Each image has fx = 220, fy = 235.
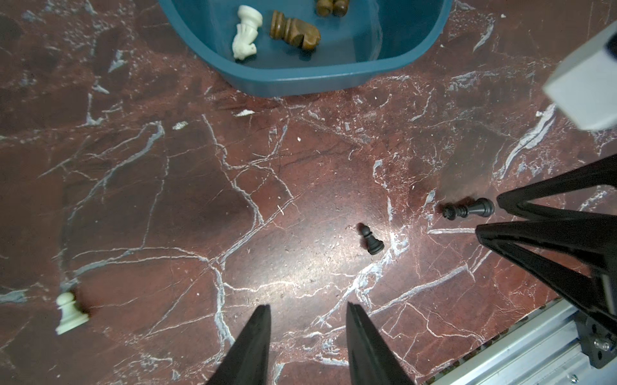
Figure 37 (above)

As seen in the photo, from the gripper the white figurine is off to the left.
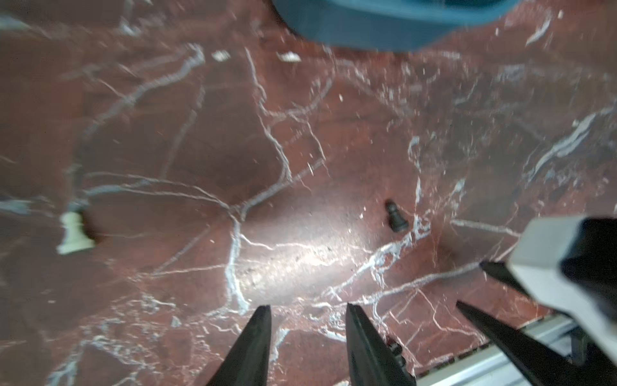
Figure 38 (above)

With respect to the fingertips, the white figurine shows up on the left side of the frame.
